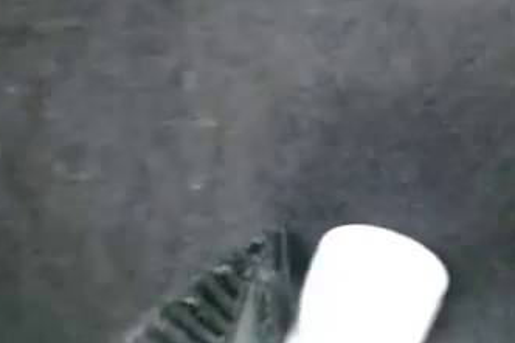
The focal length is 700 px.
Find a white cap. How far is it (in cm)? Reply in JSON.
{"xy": [374, 286], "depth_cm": 11.5}
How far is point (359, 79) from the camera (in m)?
0.108
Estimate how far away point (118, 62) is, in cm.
11.0
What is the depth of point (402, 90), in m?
0.109
